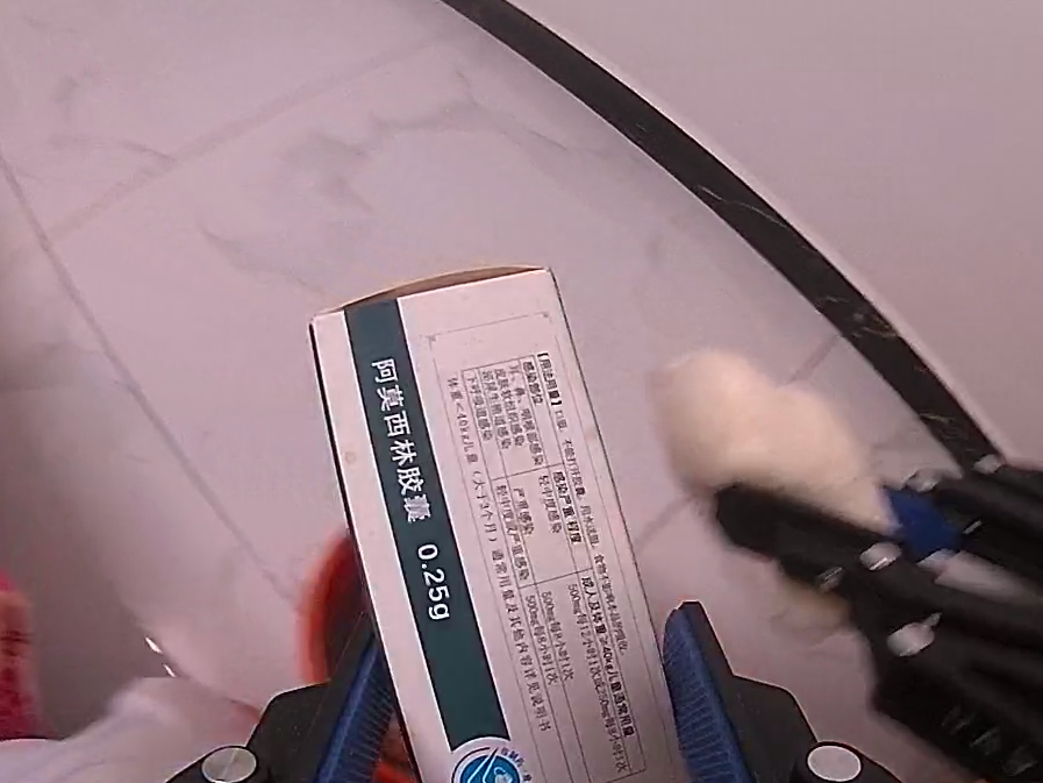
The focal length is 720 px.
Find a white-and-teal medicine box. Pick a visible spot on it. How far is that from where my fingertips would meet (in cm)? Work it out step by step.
Where the fingertips would meet: pixel (526, 650), depth ≈ 13.1 cm
White-and-teal medicine box: pixel (494, 583), depth ≈ 10.7 cm
Ahead = object depth − fingertip depth = 10.7 − 13.1 = -2.4 cm
Right of the fingertips ≈ -0.5 cm
Down from the fingertips ≈ -1.7 cm
Straight-line distance = √(ahead² + right² + down²) = √((-2.4)² + (-0.5)² + (-1.7)²) = 3.0 cm
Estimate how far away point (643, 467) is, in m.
0.814
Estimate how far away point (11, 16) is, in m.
0.916
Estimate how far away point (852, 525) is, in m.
0.152
